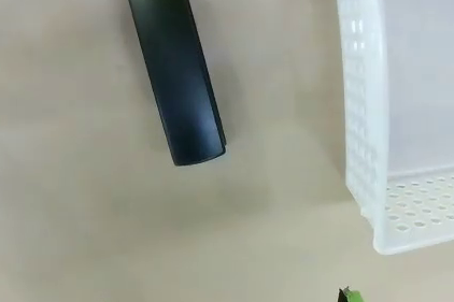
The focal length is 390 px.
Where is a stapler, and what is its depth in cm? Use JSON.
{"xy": [173, 61], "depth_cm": 18.4}
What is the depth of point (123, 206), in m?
0.264
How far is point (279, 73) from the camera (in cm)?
23.3
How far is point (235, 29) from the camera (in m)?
0.220
